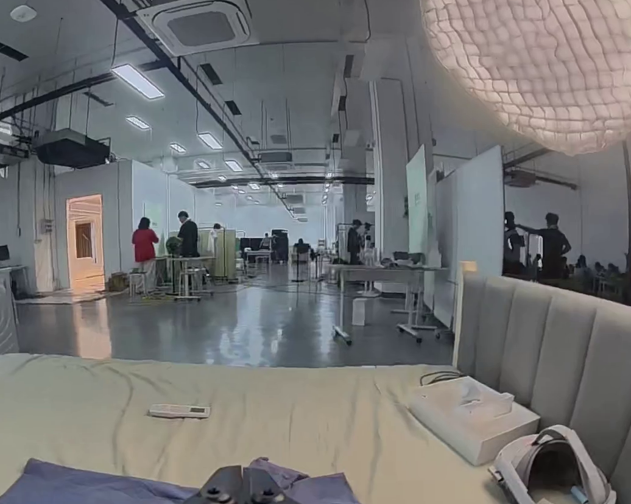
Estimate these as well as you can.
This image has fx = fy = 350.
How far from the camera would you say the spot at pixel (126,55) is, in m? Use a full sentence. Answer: Relative to the camera, the spot at pixel (126,55) sits at a depth of 4.35m.
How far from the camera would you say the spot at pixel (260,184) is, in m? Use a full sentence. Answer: Relative to the camera, the spot at pixel (260,184) sits at a depth of 7.62m.
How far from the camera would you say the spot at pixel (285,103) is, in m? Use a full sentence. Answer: Relative to the camera, the spot at pixel (285,103) sits at a depth of 7.69m.
